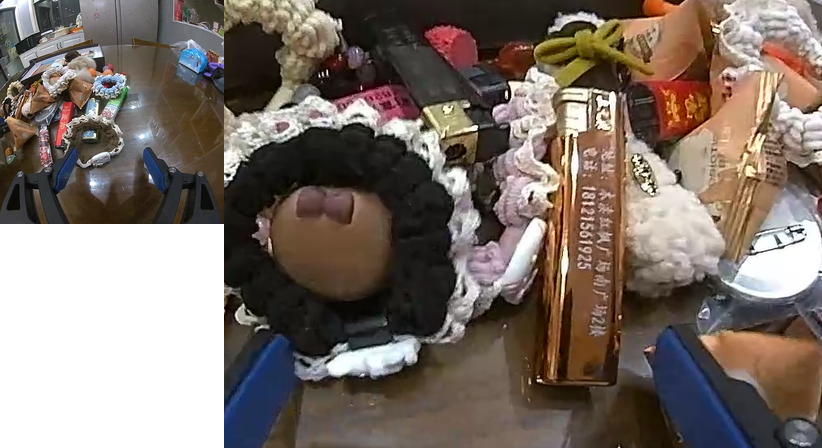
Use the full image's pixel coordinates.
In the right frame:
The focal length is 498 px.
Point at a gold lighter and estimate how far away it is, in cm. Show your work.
Location: (581, 235)
Edge pixels: (547, 236), (625, 240)
Span in the image = sqrt((625 - 547)**2 + (240 - 236)**2) = 78 px
True span ~ 2.0 cm
Distance from the camera = focal length * true span / span in the image = 498 * 2.0 / 78 = 12.8 cm
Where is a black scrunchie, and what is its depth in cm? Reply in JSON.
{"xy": [327, 235], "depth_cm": 11.2}
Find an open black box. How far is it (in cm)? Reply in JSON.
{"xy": [489, 1], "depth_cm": 18.6}
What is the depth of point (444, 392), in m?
0.121
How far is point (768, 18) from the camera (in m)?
0.143
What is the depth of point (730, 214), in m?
0.129
